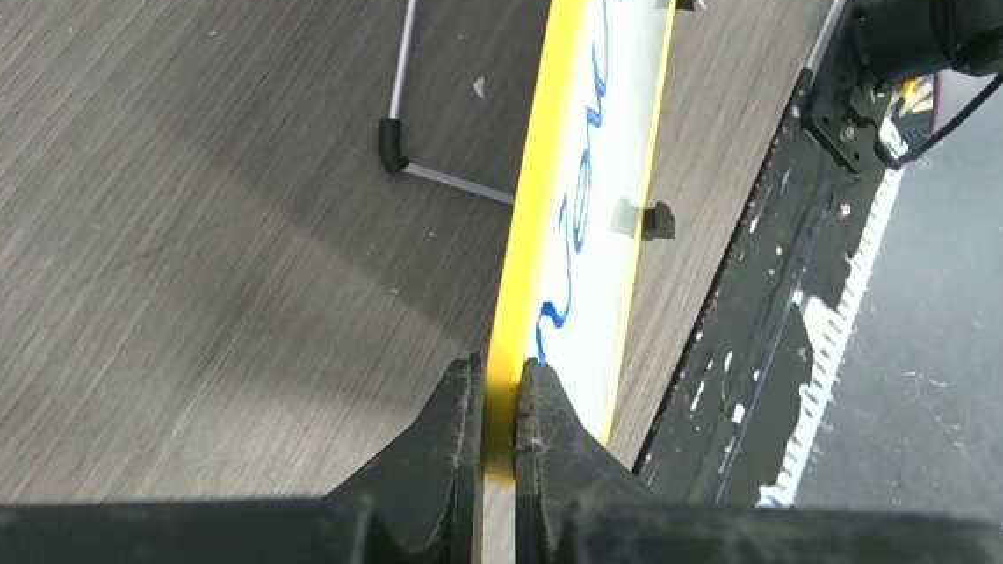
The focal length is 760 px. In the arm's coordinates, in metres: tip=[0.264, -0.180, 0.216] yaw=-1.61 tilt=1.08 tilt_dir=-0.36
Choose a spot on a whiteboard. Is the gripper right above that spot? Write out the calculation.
Whiteboard: pixel (571, 129)
Going straight down, the gripper lands at: (257, 378)
Gap right in the picture: about 0.009 m
Gap up in the picture: about 0.048 m
Picture right, in the arm's axes = (cos(yaw), sin(yaw)) = (cos(-1.61), sin(-1.61)) = (-0.039, -0.999)
Picture up, in the arm's axes = (-sin(yaw), cos(yaw)) = (0.999, -0.039)
Move = gap right * picture right + gap up * picture up = 0.009 * (-0.039, -0.999) + 0.048 * (0.999, -0.039) = (0.048, -0.011) m
New position = tip + move = (0.264, -0.180) + (0.048, -0.011) = (0.312, -0.191) m
Distance to move = sqrt(0.048^2 + (-0.011)^2) = 0.049 m
Lined up (within 0.02 m)? 0.049 >= 0.02, so no
